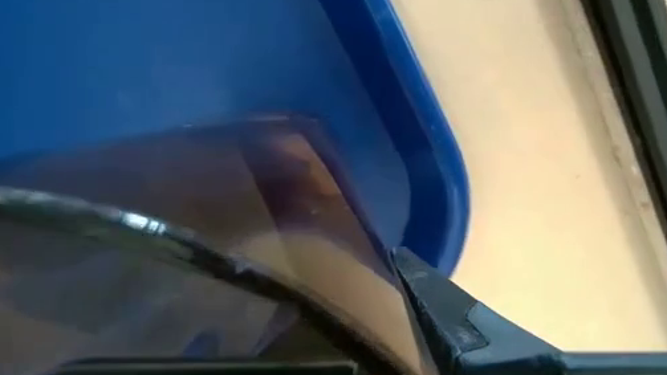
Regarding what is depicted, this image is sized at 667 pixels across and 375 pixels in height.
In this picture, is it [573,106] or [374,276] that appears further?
[573,106]

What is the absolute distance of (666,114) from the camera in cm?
18.3

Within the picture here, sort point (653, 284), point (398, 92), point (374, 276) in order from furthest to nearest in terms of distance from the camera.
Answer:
point (653, 284)
point (398, 92)
point (374, 276)

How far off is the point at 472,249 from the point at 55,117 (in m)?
0.20

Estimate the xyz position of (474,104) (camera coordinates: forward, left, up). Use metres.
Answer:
(0.195, -0.064, 0.038)

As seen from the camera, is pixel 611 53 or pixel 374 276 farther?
pixel 611 53

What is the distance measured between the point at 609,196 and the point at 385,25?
0.451ft

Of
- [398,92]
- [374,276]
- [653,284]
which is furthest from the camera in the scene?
[653,284]

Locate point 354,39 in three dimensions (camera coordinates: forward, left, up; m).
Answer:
(0.180, -0.009, 0.062)

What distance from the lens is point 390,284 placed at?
8.9 centimetres

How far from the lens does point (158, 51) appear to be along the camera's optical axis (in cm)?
18.6

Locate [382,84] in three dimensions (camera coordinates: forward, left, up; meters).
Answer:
(0.181, -0.021, 0.043)

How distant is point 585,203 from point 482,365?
18.6cm

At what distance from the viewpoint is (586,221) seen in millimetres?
207

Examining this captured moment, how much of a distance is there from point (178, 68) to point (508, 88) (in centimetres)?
14.6

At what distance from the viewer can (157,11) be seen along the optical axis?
0.18 m

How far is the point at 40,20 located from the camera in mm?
178

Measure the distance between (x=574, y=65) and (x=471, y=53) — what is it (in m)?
0.05

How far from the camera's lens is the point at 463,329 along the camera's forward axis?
0.211 feet

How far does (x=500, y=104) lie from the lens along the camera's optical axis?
0.20 metres

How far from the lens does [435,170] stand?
0.590ft

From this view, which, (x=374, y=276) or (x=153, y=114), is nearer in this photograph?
(x=374, y=276)

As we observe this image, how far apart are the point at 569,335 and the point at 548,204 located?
75mm
